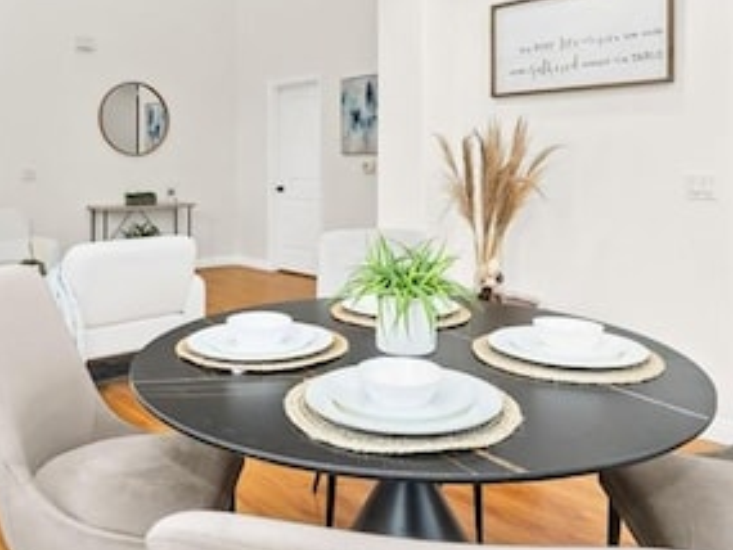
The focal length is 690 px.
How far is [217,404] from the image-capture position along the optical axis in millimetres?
1293

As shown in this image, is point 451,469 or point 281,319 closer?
point 451,469

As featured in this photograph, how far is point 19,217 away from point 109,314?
9.21ft

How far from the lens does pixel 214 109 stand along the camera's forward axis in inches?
291

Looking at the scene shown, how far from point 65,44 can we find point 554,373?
6.12 m

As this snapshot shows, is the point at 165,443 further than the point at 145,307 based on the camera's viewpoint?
No

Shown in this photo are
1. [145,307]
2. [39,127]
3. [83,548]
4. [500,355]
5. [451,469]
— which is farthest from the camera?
[39,127]

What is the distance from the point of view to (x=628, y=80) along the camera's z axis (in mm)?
3166

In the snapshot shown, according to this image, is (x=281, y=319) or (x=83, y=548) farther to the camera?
(x=281, y=319)

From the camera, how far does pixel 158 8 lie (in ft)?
22.1

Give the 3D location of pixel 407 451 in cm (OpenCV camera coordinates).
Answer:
(6, 26, 111)

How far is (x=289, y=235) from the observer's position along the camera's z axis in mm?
7314

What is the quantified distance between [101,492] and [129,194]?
579 cm

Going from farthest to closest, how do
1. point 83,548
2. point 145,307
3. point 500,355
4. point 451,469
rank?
point 145,307 → point 500,355 → point 83,548 → point 451,469

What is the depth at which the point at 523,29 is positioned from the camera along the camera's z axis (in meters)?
3.52

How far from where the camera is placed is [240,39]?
7.44m

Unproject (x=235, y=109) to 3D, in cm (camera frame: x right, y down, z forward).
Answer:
(-152, -192, 758)

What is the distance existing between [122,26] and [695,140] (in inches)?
219

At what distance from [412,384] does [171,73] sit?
21.7 ft

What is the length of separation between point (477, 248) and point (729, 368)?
1243 mm

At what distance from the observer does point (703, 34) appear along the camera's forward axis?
292 cm

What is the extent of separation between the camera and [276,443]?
44.4 inches

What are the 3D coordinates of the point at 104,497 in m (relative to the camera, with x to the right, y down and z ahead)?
(-0.53, 0.43, 1.42)
